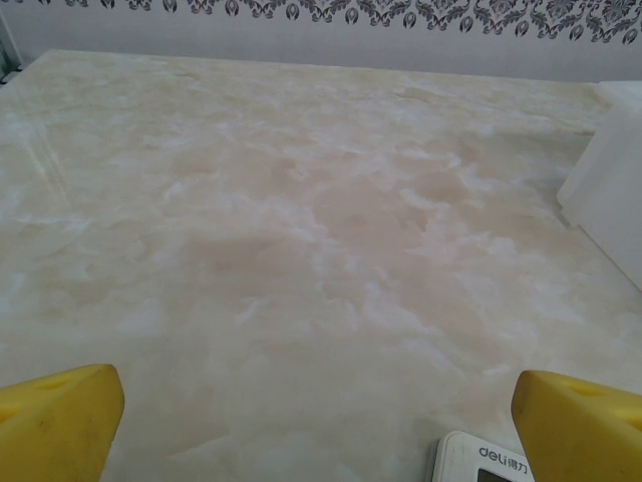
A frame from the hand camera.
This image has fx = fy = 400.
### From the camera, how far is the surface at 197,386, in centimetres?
It's 16.4 centimetres away.

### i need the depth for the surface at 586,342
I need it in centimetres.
Depth: 19.2 centimetres.

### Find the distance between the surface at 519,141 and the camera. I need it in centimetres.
Somewhere near 32.6 centimetres.

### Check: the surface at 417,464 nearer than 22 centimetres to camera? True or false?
true

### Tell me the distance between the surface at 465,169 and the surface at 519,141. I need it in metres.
0.074 metres

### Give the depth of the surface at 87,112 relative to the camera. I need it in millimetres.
Estimated at 313 millimetres.

